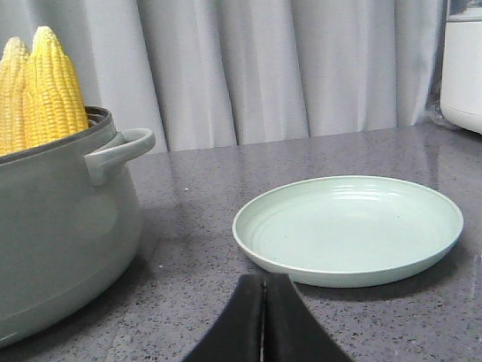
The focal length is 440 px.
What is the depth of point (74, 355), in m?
0.30
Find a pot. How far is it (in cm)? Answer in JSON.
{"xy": [62, 215], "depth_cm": 29.7}
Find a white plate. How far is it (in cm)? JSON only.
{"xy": [350, 230], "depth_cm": 41.4}
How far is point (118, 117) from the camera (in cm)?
76.1
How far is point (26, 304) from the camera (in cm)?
28.8
